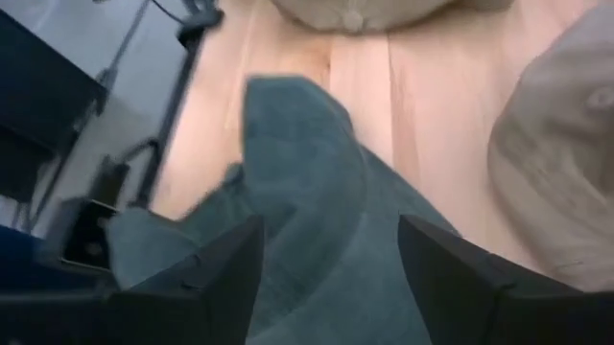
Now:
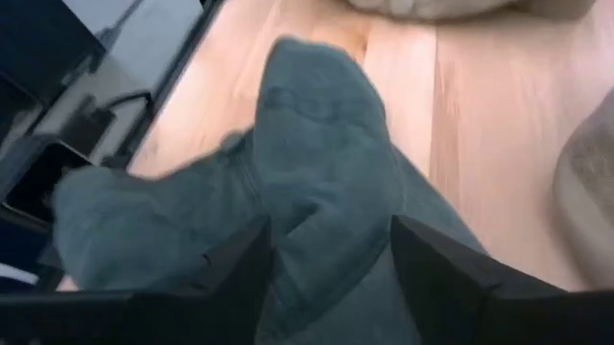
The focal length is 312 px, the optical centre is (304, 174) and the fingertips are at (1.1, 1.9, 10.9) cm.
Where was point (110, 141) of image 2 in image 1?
[130, 190]
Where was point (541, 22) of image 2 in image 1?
[478, 14]
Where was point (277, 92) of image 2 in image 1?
[255, 124]
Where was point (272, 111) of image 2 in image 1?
[254, 139]
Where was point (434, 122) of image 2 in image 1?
[394, 122]
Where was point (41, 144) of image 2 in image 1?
[79, 206]
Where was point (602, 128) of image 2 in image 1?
[512, 117]
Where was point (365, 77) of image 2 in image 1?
[327, 95]
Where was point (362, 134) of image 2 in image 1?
[328, 144]
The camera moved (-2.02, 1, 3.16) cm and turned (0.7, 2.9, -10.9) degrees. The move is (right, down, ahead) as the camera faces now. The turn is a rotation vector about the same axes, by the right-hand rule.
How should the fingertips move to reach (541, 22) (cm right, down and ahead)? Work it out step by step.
In image 1: (478, 14)
Lens distortion: small
With the camera's turn undone = (478, 14) rotated by (-0.7, -2.9, 10.9) degrees = (483, 56)
Parallax in x = 483 - 541 = -58 px
Pixels from centre = 483 - 304 = 179 px
Depth = (focal length * move right - pixels from centre * move ahead) / parallax = (312 * (-2.02) - 179 * 3.16) / (-58) = (-630.24 - 565.64) / (-58) = -1195.88 / (-58) = 20.6 cm
Right of the camera ~ 15.8 cm
Down from the camera ~ -10.2 cm
From the fingertips = (right, down, depth) - fingertips = (15.8, -10.2, 20.6) - (1.1, 1.9, 10.9) = (14.7, -12.1, 9.7) cm
Between the fingers? no
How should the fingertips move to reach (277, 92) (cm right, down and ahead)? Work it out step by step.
In image 1: (255, 124)
Lens distortion: small
With the camera's turn undone = (255, 124) rotated by (-0.7, -2.9, 10.9) degrees = (249, 118)
Parallax in x = 249 - 277 = -28 px
Pixels from centre = 249 - 304 = -55 px
Depth = (focal length * move right - pixels from centre * move ahead) / parallax = (312 * (-2.02) - (-55) * 3.16) / (-28) = (-630.24 - (-173.8)) / (-28) = -456.44 / (-28) = 16.3 cm
Right of the camera = (x - centre x) * depth / focal length = (277 - 304) * 16.3 / 312 = -1.4 cm
Down from the camera = (y - centre y) * depth / focal length = (92 - 174) * 16.3 / 312 = -4.3 cm
From the fingertips = (right, down, depth) - fingertips = (-1.4, -4.3, 16.3) - (1.1, 1.9, 10.9) = (-2.5, -6.2, 5.4) cm
Between the fingers? no
